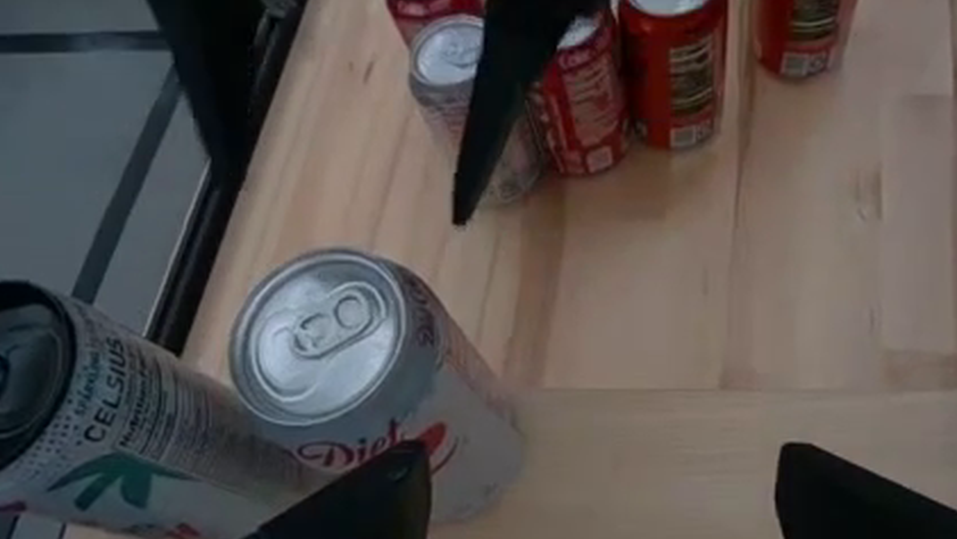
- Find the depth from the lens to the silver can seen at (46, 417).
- Around 168 mm
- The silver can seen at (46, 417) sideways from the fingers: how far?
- 125 mm left
